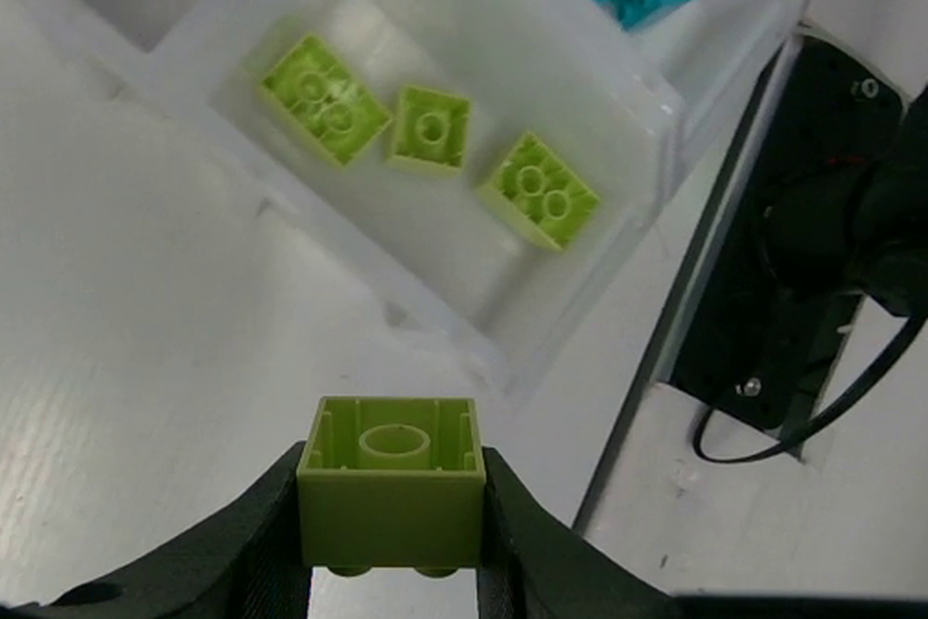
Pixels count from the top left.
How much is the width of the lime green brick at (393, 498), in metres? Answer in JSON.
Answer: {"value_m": 0.032}
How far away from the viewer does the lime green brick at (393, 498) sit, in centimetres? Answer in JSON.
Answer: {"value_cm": 12.3}
